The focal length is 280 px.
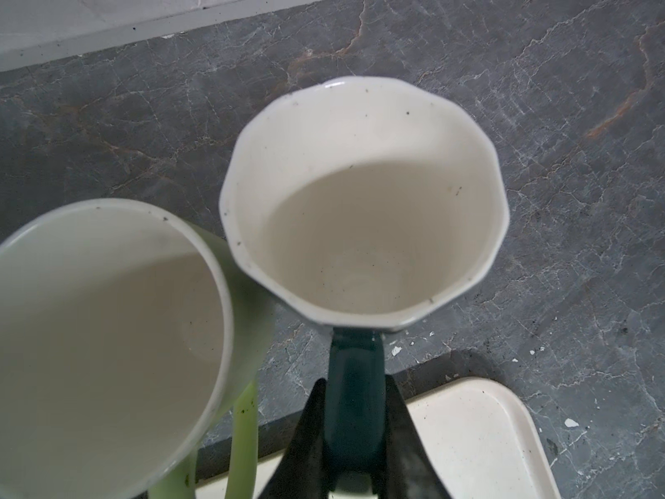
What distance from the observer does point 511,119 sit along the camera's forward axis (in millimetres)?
202

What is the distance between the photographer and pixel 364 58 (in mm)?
212

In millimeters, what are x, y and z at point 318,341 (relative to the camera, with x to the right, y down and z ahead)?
(-8, 55, 186)

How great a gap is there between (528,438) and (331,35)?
297mm

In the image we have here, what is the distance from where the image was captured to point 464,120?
0.266 ft

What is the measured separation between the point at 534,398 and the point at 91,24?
1.363 feet

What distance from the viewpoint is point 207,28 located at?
0.220m

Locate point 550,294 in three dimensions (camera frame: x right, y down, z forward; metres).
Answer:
(0.153, 0.029, 0.185)

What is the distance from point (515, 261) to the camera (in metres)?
0.188

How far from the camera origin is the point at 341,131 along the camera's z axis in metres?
0.098

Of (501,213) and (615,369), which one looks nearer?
(501,213)

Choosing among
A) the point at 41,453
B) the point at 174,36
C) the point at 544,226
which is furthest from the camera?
the point at 174,36

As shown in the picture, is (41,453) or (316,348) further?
(316,348)

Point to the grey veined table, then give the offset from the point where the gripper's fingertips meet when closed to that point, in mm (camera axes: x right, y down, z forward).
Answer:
(604, 216), offset (195, -69, 94)

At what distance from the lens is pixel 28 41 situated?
228 millimetres

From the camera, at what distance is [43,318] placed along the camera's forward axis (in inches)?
4.25

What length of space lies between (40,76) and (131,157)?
9.2 cm

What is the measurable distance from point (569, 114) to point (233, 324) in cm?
27.3

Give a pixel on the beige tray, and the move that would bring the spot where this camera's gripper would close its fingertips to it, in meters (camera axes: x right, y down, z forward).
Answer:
(475, 431), offset (0.082, 0.060, 0.075)
